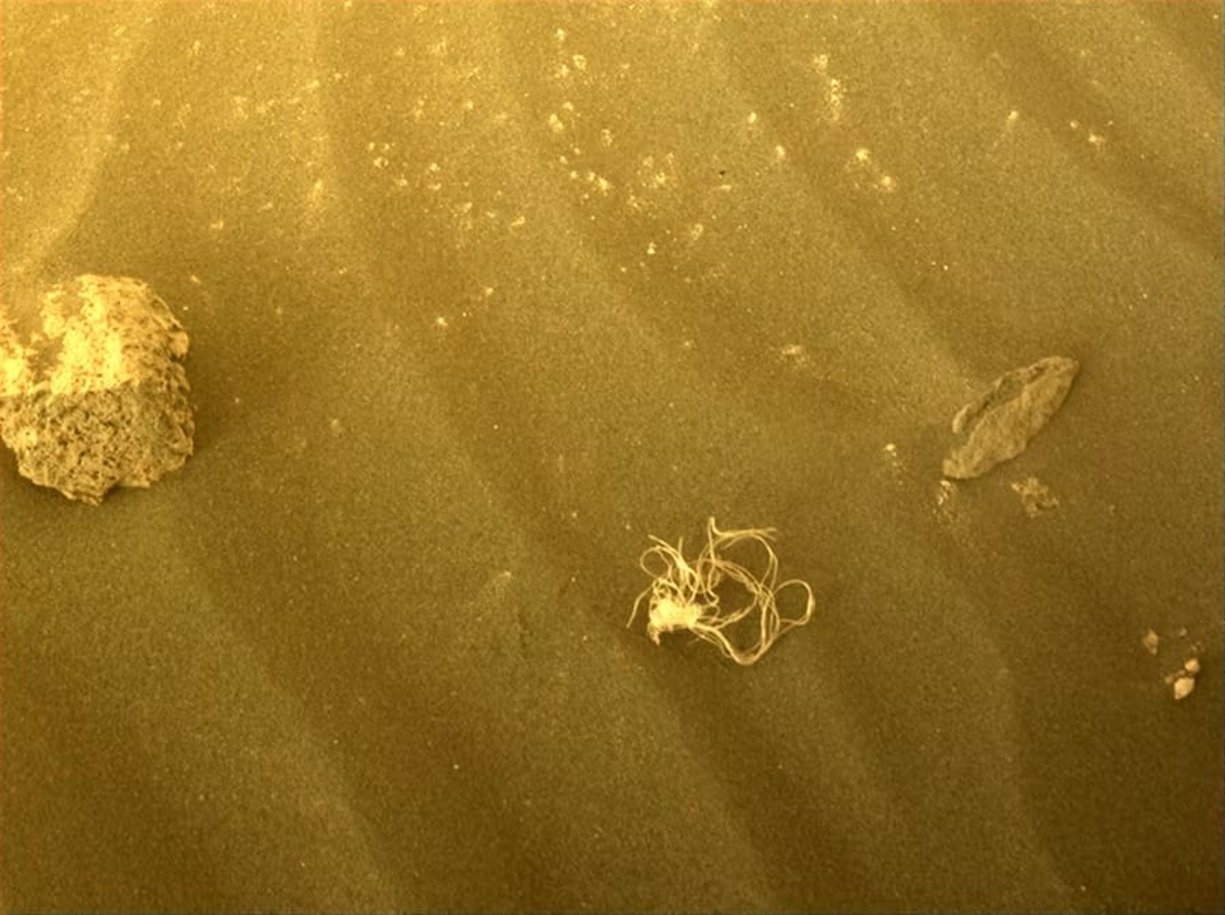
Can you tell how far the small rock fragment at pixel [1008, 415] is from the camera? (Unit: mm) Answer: 975 mm.
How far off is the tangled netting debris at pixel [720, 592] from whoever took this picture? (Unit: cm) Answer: 95.6 cm.
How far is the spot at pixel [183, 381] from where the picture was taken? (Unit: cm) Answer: 99.1 cm.
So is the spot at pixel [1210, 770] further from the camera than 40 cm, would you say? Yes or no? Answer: Yes.
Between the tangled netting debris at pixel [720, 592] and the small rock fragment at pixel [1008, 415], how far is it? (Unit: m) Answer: 0.165 m.
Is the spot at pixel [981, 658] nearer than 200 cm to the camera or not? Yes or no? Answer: Yes.
